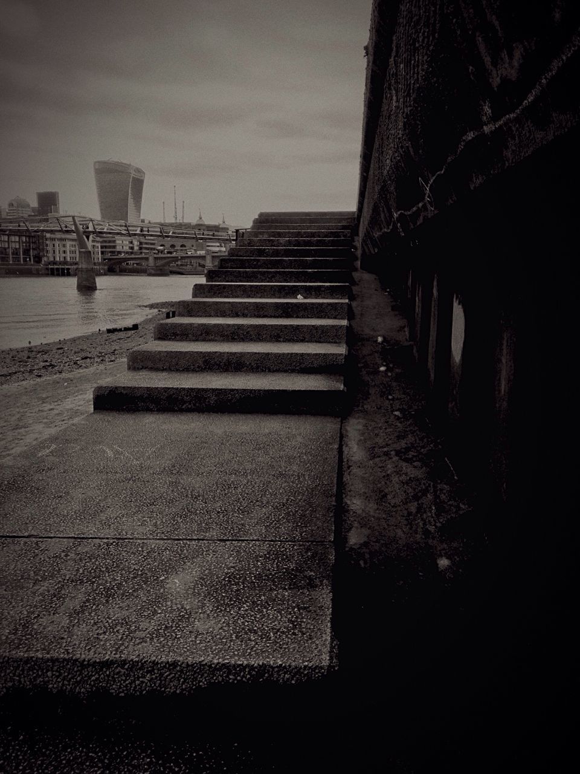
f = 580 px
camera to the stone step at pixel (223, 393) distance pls About 410.5 cm
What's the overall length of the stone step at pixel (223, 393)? About 178.0 cm
